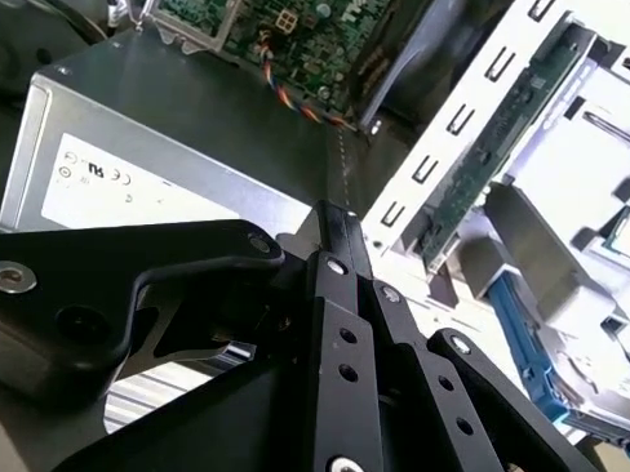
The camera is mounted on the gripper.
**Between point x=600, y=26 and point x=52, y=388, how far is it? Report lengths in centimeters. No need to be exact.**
I'd say 37 cm.

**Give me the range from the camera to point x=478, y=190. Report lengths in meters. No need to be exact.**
0.30 m, roughly.

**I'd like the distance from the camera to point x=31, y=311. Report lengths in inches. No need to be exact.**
Looks like 3 in.

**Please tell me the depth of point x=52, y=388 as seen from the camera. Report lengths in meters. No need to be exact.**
Maybe 0.06 m.

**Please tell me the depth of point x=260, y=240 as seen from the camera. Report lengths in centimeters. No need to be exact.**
It's about 11 cm away.

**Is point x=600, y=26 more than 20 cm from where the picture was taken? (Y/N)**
Y

